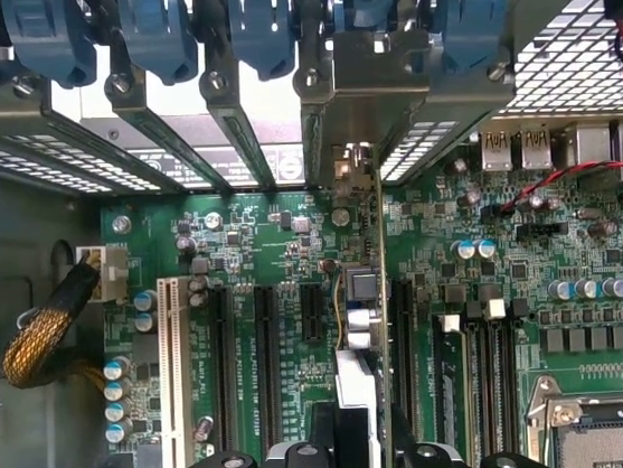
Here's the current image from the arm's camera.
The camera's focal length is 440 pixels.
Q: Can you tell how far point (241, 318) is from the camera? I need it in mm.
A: 201
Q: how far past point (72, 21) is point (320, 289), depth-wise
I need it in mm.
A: 113
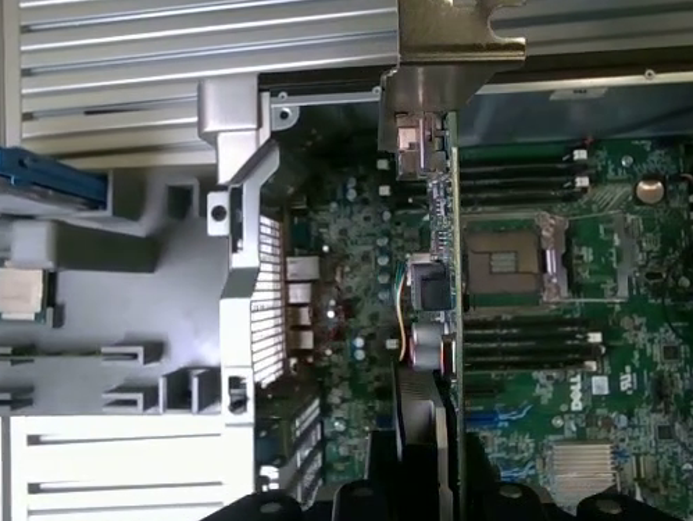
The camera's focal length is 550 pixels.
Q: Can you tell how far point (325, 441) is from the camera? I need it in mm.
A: 428
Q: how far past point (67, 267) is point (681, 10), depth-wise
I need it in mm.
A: 78
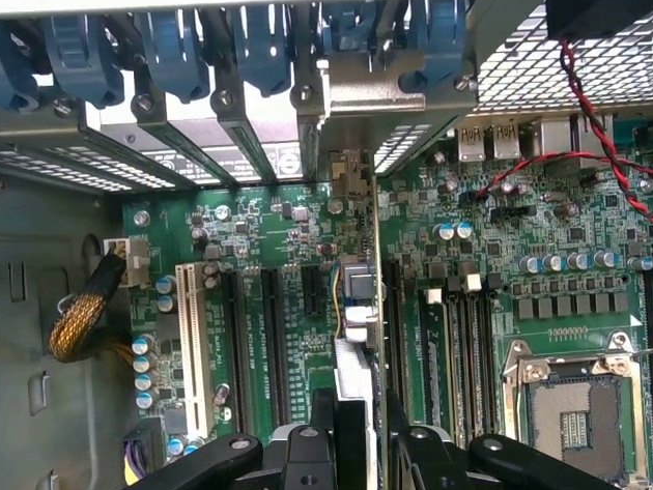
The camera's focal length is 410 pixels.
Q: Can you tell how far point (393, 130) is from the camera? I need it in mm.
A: 124
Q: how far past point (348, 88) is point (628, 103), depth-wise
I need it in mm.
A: 79
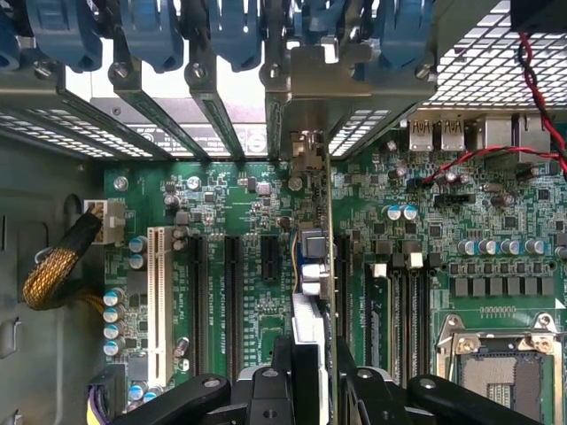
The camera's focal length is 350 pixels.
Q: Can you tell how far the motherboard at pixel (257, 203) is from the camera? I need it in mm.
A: 203
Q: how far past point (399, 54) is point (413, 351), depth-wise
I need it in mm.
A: 117
